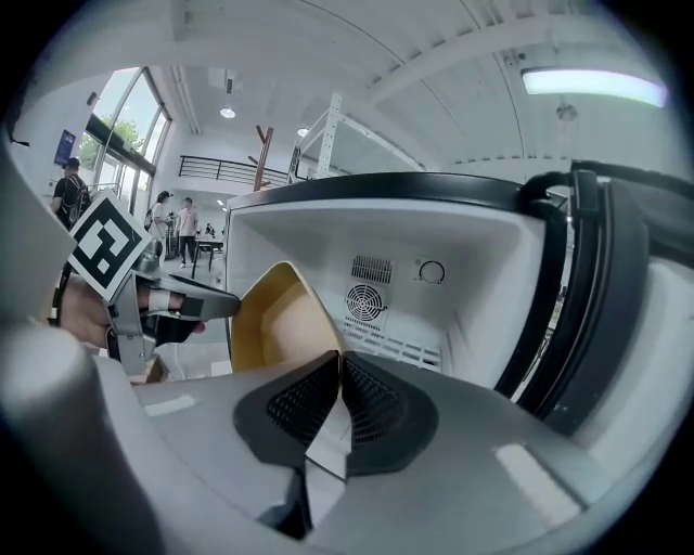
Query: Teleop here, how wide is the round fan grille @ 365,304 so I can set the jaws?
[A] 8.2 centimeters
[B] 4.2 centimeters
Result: [A]
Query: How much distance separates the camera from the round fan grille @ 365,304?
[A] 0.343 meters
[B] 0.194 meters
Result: [A]
